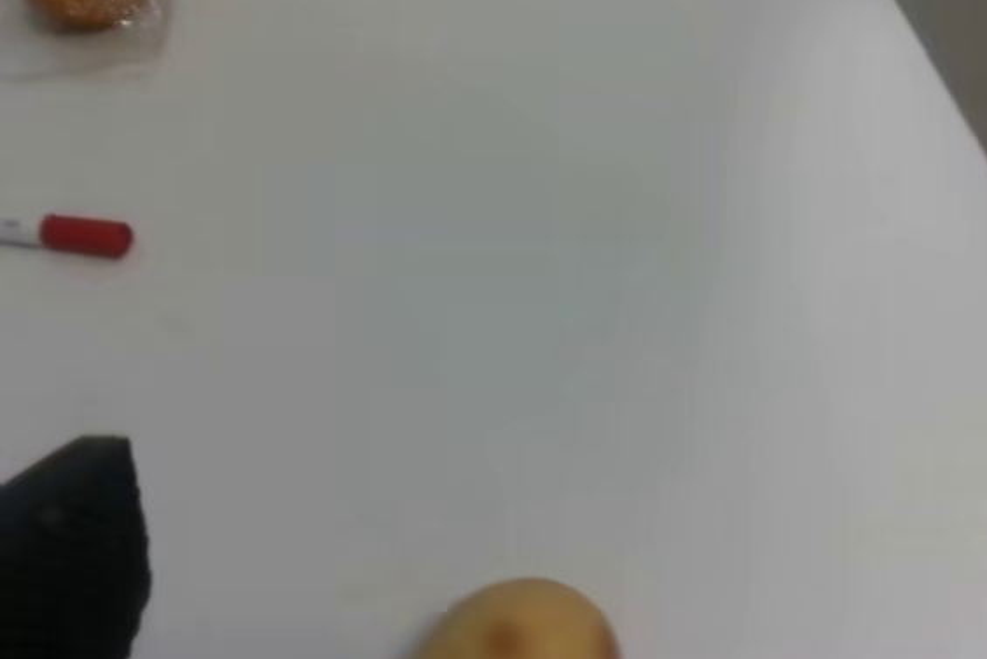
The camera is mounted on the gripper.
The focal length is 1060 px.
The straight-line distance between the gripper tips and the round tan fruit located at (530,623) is 240 mm.
